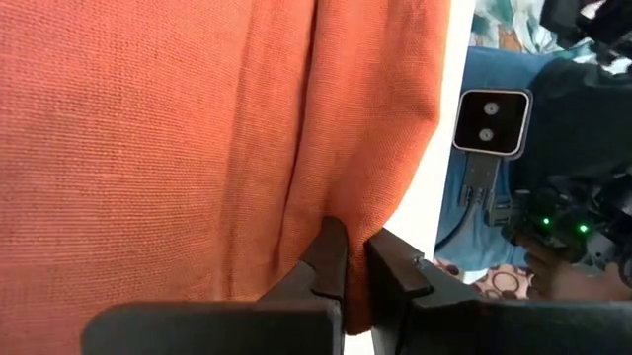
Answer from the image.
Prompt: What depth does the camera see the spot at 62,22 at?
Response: Roughly 7 centimetres

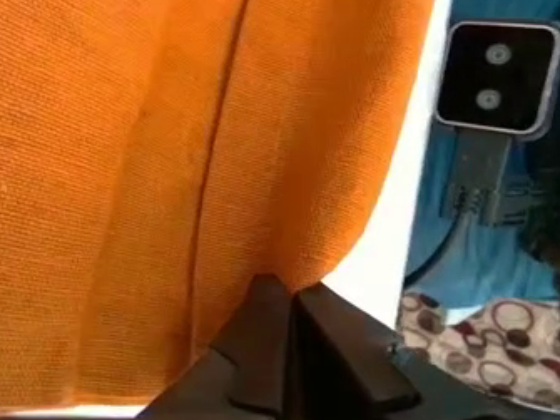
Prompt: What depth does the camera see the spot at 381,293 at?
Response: Roughly 25 centimetres

